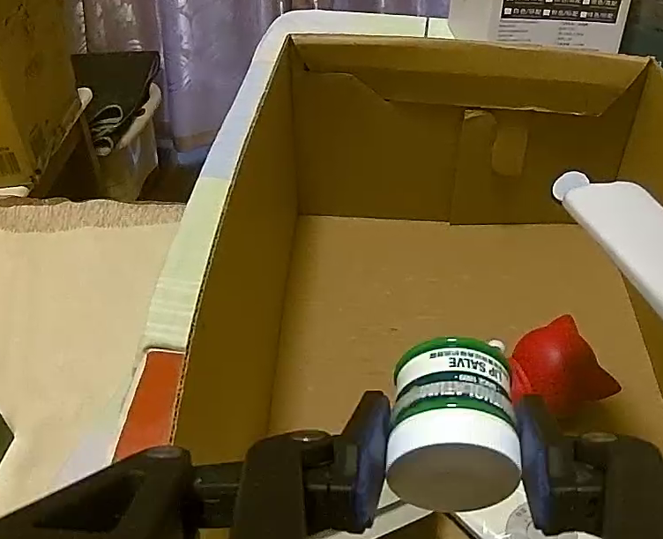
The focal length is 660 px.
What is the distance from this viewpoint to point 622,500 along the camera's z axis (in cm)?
7.8

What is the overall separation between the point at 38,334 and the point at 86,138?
650 millimetres

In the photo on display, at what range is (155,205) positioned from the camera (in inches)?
34.80

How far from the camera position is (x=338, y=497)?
0.106m

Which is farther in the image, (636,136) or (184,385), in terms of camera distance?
(636,136)

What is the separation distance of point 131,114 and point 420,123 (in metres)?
1.211

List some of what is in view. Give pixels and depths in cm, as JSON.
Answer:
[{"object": "green-banded jar", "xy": [451, 428], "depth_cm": 12.9}]

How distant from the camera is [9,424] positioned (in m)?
0.645

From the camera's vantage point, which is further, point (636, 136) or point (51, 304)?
point (51, 304)

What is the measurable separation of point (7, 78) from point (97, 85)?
0.594 metres

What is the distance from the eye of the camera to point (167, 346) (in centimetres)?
36.6

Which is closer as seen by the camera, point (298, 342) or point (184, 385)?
point (184, 385)

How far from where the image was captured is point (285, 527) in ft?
0.260

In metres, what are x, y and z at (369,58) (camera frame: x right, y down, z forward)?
(0.019, -0.116, 0.350)

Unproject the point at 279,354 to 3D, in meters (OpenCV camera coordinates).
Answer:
(-0.029, 0.045, 0.355)

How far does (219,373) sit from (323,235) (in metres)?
0.204

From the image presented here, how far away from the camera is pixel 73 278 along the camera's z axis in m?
0.798

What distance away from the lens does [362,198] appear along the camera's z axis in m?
0.419
